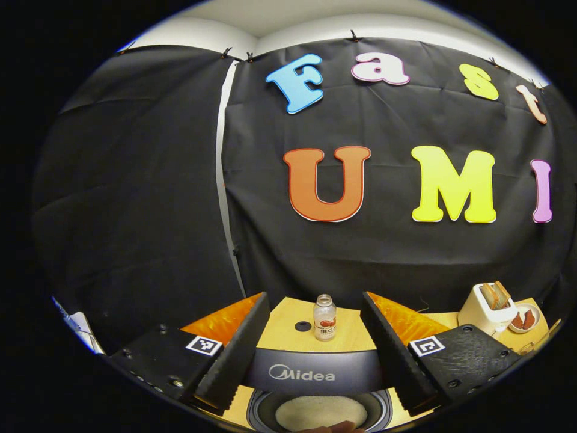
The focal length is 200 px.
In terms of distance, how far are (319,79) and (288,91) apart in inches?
5.26

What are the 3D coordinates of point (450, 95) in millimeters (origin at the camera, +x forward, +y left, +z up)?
(339, -513, 482)

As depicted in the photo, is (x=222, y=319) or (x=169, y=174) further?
(x=169, y=174)

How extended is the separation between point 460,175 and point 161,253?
3.440 ft

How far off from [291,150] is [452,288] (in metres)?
0.804

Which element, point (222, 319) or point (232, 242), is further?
point (232, 242)

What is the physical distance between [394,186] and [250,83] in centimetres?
78.1

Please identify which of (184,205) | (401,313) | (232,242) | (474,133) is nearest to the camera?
(401,313)

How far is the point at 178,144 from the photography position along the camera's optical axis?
0.580m

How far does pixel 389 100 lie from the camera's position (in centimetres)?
46.1

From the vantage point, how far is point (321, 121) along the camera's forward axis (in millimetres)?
580

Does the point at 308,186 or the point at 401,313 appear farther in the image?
the point at 308,186

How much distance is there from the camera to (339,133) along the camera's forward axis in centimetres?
56.0

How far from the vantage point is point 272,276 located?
74.3 centimetres

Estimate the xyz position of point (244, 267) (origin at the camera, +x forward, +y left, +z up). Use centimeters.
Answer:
(80.2, 20.0, -24.8)

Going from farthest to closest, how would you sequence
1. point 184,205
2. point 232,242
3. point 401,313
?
point 232,242, point 184,205, point 401,313

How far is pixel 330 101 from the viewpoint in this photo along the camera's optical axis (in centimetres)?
54.9

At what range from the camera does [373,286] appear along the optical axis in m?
0.569

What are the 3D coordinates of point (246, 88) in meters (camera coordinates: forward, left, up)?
(0.663, 0.222, 0.638)

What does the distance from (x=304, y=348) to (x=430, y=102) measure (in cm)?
94.1

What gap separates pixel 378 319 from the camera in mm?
95

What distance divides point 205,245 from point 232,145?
1.501ft

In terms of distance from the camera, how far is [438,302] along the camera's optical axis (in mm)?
467
